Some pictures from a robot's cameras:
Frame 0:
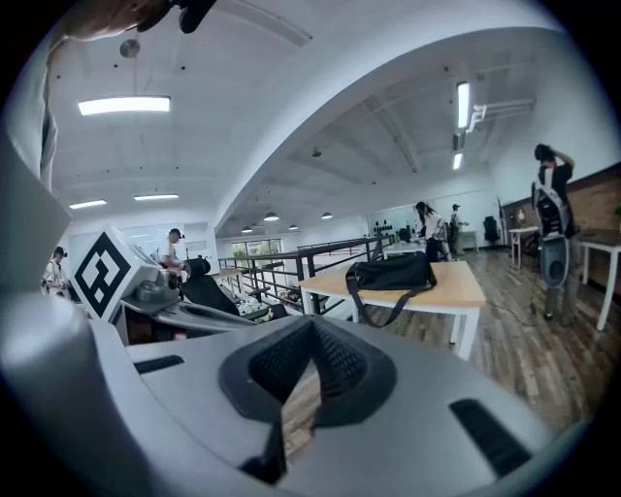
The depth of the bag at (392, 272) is 73 cm.
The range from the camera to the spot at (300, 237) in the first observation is 678 cm.
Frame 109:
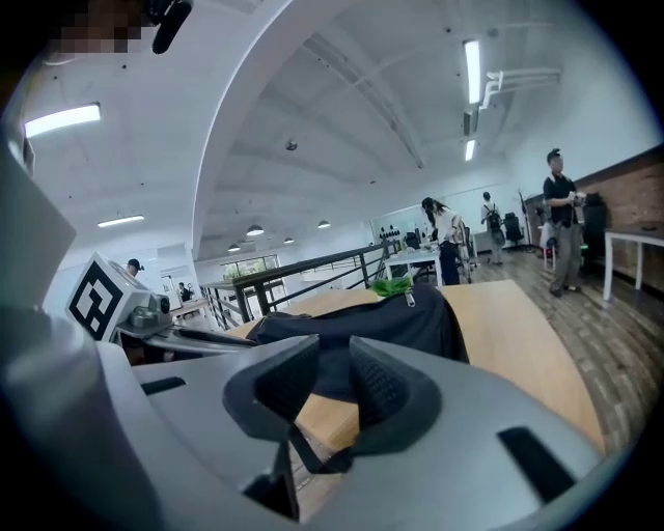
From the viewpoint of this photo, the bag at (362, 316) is 26 cm away.
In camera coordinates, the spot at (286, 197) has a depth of 502 cm.
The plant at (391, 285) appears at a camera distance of 52 cm.
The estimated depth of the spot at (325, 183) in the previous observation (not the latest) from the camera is 571 cm.
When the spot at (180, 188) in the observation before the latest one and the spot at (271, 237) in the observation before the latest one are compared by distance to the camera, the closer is the spot at (180, 188) in the observation before the latest one.
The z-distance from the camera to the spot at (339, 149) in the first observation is 357 cm.
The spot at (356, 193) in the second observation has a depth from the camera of 595 cm.
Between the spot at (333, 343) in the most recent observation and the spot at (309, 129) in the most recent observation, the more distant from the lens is the spot at (309, 129) in the most recent observation.
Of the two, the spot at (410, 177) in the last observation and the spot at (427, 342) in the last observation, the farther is the spot at (410, 177) in the last observation.
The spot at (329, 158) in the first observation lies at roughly 405 cm from the camera.
